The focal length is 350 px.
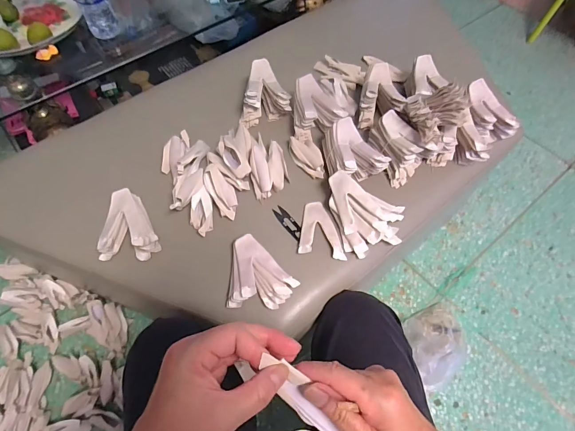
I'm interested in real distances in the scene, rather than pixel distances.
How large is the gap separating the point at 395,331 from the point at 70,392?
76.7 cm

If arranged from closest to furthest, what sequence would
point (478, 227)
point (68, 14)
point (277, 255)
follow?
1. point (277, 255)
2. point (68, 14)
3. point (478, 227)

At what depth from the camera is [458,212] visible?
108.1cm

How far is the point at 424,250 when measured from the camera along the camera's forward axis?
1011mm

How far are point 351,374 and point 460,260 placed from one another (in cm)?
87.4

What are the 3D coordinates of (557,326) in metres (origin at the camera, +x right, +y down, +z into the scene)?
(0.722, 0.297, 0.931)

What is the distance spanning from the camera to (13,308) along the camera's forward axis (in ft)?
2.84

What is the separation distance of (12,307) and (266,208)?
722mm

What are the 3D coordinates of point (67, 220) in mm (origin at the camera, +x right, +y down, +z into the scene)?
(-406, 9, 643)

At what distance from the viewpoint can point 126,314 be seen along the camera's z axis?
0.89m

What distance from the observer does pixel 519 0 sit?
70.87 inches

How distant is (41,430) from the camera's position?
741 mm

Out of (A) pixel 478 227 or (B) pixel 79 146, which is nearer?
(B) pixel 79 146

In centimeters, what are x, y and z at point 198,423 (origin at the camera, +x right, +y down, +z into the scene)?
(-5.8, 13.5, 22.6)

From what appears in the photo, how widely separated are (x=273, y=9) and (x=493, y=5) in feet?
3.44

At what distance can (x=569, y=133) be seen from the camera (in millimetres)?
1273

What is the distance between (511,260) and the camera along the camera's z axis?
3.307ft

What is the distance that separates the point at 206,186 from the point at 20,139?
2.821 feet

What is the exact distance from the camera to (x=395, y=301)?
94.6 centimetres

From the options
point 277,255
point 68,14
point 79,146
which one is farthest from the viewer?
point 68,14

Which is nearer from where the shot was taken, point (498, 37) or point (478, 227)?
point (478, 227)

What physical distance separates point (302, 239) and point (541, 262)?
0.83 m

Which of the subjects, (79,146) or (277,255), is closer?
(277,255)
